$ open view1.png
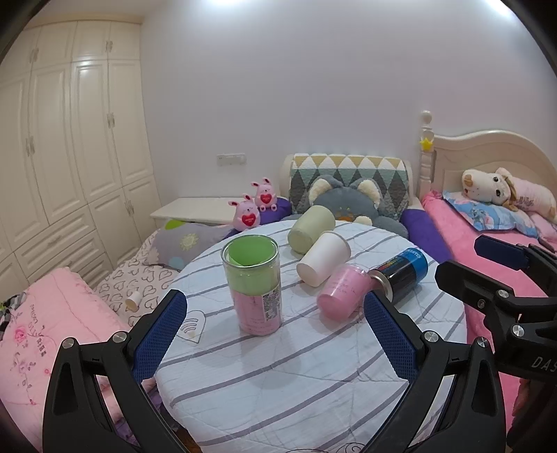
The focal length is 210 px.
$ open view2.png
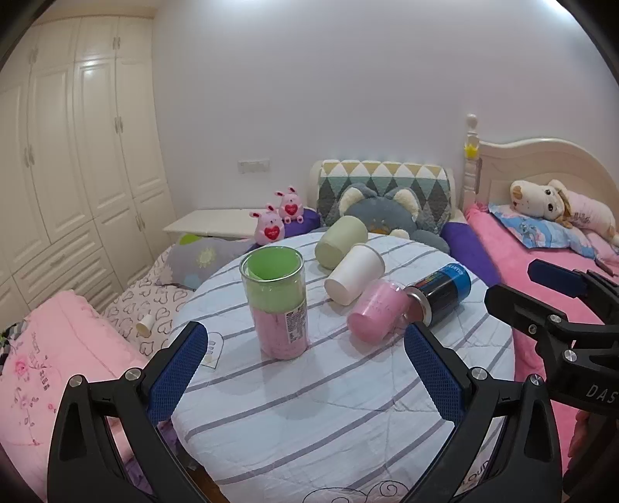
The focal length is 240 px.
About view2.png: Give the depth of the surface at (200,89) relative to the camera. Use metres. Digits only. 1.302
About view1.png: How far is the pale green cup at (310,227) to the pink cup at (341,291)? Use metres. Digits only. 0.195
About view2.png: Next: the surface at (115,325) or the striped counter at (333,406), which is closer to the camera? striped counter at (333,406)
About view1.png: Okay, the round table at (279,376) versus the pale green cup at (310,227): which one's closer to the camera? round table
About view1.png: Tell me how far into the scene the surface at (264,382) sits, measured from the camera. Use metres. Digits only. 0.214
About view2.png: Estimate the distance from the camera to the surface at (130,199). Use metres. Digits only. 1.499
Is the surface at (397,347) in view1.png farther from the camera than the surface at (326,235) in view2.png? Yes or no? No
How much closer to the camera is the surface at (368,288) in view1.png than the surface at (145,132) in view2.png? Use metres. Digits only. 1.192
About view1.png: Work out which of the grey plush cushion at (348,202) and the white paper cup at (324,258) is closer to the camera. white paper cup
